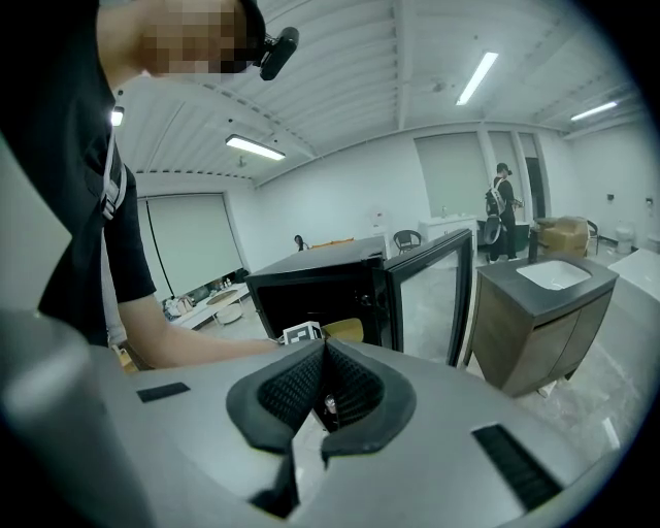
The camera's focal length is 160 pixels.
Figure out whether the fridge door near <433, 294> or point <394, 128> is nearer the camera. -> the fridge door near <433, 294>
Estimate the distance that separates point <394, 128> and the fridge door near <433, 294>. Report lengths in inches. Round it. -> approximately 151 inches
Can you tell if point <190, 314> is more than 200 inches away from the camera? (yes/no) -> no
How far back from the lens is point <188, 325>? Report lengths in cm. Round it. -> approximately 215 centimetres
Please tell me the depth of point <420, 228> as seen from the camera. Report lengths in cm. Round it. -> approximately 303 centimetres
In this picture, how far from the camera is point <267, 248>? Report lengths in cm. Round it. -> approximately 431 centimetres
